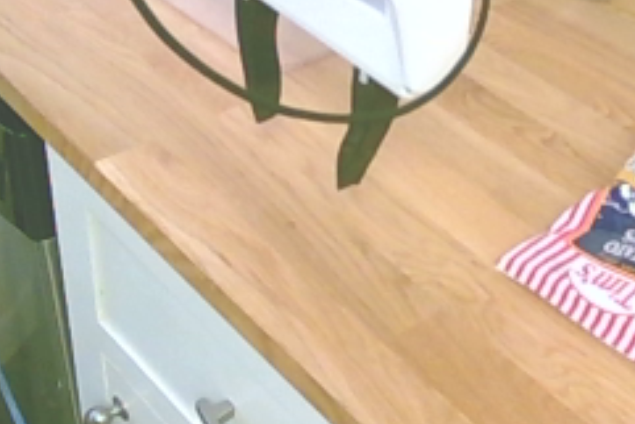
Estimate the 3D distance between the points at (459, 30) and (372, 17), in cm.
4.5
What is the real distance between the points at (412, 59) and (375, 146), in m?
0.104
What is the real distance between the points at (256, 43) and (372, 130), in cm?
10.0
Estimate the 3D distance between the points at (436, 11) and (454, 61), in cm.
3.6
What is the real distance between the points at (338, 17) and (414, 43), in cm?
6.2
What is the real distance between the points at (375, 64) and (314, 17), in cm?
5.1
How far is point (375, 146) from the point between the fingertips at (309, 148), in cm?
6.1
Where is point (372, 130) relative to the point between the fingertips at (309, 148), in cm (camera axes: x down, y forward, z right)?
-1.0, -5.8, 4.1
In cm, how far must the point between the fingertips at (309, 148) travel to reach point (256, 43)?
7.4
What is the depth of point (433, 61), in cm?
52.1
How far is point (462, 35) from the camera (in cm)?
52.8
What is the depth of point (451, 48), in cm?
52.6
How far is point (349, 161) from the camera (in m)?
0.603
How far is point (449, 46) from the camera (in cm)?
52.4
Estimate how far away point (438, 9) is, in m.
0.507
